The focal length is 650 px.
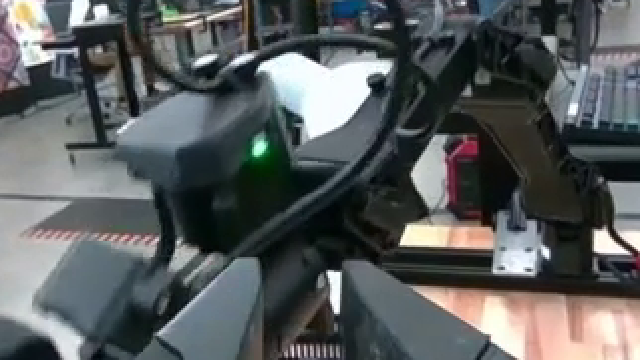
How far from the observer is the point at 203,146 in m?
0.255

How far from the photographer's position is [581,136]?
1.047m

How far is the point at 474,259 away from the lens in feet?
2.792

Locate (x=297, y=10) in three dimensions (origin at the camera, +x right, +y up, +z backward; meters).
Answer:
(-0.045, 0.309, -1.177)

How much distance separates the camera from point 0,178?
4264mm

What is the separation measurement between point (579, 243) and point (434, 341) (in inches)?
29.45

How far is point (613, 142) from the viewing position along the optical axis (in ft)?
3.378

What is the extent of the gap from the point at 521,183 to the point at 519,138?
114 mm

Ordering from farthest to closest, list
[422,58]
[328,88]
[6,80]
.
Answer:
1. [6,80]
2. [328,88]
3. [422,58]

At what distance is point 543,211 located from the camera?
74.2cm

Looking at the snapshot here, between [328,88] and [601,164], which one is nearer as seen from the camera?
[328,88]

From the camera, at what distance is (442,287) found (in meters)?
0.817

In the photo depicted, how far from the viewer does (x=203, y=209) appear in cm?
26.8

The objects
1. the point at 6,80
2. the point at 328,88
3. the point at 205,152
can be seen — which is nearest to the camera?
the point at 205,152

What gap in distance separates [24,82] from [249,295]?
20.708ft

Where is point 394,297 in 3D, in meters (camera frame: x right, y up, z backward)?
(0.010, -0.016, -0.091)

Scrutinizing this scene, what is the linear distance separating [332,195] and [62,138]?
16.845ft

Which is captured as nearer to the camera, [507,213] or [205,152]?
[205,152]

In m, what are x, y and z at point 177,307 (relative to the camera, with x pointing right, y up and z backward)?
(-0.051, -0.045, -0.225)

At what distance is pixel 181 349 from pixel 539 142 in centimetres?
59.0

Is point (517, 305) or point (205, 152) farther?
point (517, 305)

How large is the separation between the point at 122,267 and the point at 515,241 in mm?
719

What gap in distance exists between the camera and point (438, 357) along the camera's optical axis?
7.3 centimetres
